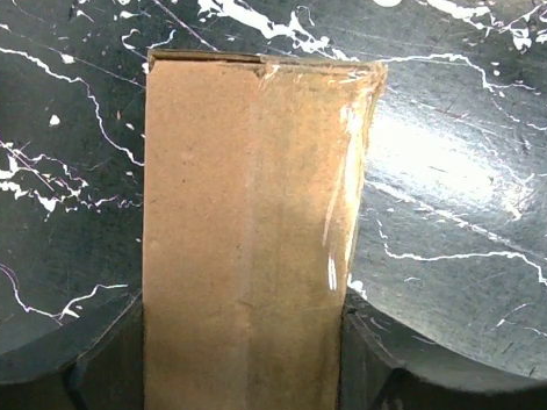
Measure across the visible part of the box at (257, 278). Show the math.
Actual size ≈ 4.9 cm
Edge pixels: (143, 274), (346, 282)
Apparent size = √((346 − 143)² + (282 − 274)²) = 203 px
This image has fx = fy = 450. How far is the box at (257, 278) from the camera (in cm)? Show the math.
Depth = focal length × actual size / apparent size = 450 × 4.9 / 203 = 10.9 cm
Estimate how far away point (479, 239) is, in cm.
19.5
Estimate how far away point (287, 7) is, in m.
0.184
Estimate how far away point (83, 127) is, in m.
0.197
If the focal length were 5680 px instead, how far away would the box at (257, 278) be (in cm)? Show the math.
Depth = focal length × actual size / apparent size = 5680 × 4.9 / 203 = 137.1 cm
